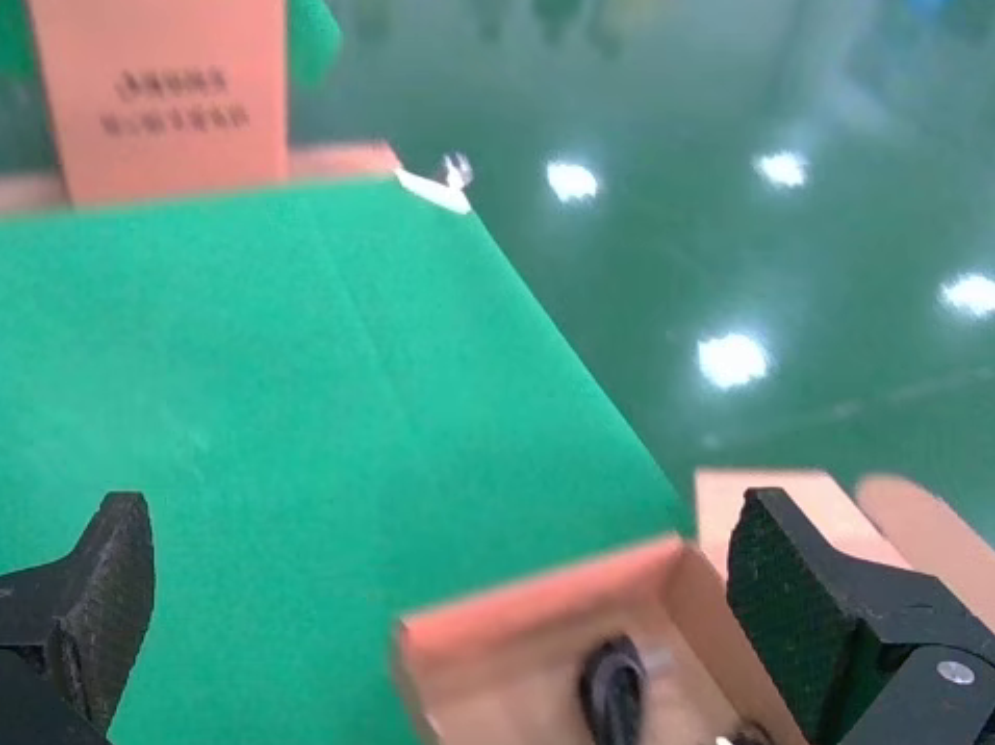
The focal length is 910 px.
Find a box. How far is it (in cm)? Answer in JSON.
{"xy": [479, 683], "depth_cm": 49.3}
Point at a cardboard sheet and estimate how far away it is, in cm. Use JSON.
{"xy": [150, 80], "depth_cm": 131.2}
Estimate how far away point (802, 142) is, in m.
1.97
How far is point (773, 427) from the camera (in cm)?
132.3
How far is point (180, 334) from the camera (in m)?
0.62
